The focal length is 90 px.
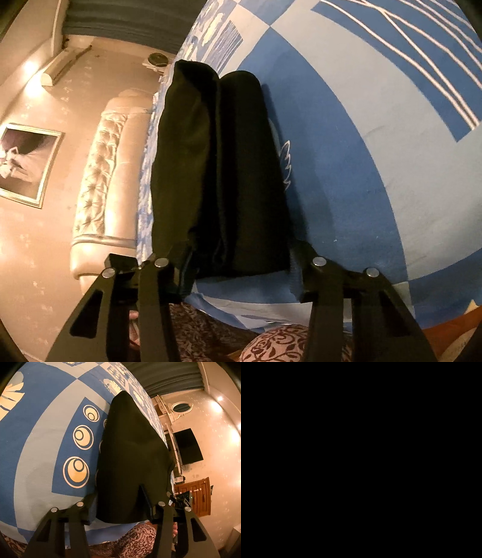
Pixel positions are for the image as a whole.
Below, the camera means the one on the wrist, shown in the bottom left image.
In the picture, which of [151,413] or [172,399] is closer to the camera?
[151,413]

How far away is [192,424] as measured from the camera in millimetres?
1743

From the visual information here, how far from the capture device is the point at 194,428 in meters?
1.693

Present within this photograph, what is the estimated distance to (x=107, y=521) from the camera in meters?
0.093

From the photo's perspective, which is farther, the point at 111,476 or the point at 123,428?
the point at 123,428

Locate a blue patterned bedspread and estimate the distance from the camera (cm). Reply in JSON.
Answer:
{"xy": [45, 452], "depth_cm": 7.0}

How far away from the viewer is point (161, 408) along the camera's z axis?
79.99 inches

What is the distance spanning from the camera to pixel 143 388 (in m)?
2.168

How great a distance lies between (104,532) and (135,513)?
0.054 metres

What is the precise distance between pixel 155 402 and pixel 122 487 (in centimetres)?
305.6

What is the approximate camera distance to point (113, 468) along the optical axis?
112mm

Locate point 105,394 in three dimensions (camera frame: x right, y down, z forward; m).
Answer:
(-0.038, -0.173, 0.184)

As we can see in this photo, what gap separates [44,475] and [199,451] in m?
2.104

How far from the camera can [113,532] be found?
117mm

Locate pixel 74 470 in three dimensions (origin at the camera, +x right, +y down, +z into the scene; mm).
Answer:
(-52, 8, 95)

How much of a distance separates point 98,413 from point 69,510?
0.155 meters

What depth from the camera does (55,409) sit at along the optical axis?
3.17 inches
